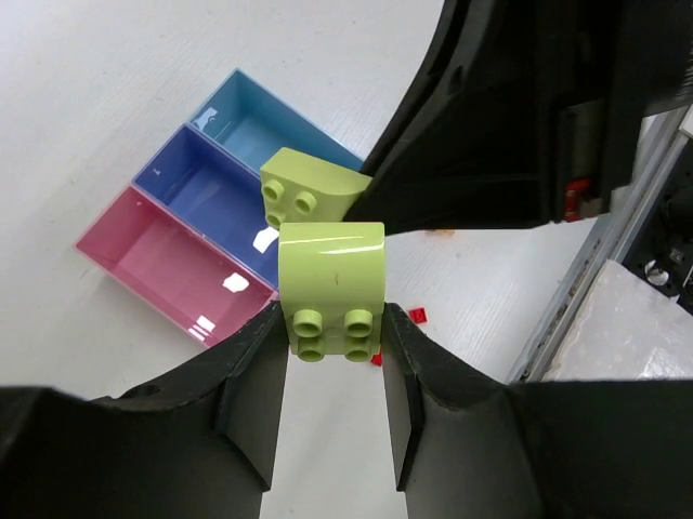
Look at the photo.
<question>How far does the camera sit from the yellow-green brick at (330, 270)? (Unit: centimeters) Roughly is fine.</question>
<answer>It's about 13 cm away.</answer>
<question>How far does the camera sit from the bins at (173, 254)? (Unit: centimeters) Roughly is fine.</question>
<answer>It's about 43 cm away.</answer>
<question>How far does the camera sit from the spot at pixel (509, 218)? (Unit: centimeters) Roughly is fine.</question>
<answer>It's about 17 cm away.</answer>
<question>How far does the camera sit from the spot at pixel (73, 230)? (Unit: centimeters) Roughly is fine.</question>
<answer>It's about 43 cm away.</answer>
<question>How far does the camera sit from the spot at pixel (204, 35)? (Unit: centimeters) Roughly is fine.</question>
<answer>It's about 48 cm away.</answer>
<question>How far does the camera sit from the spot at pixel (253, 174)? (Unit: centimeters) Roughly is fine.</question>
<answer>It's about 39 cm away.</answer>
